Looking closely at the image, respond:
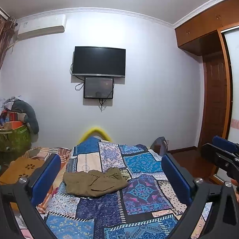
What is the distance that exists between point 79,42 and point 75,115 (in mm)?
1102

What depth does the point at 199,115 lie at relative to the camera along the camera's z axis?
217.7 centimetres

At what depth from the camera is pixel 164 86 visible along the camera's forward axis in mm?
1862

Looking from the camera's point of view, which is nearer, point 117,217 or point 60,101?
point 117,217

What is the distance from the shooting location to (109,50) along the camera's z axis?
151.7 cm

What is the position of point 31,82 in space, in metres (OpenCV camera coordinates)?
(-1.292, -0.553, 1.379)

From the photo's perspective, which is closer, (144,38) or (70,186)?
(70,186)

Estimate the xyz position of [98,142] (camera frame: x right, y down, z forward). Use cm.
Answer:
(-17.4, 19.2, 99.7)

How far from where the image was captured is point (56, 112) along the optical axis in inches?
60.97

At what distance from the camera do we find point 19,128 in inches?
44.52

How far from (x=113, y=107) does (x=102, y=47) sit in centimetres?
88.3

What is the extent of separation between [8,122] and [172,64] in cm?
263.0

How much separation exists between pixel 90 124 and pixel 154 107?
1.020 metres

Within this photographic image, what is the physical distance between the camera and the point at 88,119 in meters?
1.675

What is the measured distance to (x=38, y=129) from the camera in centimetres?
145.6

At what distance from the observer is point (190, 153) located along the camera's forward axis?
2.121 metres

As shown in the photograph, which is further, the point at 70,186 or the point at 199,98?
the point at 199,98
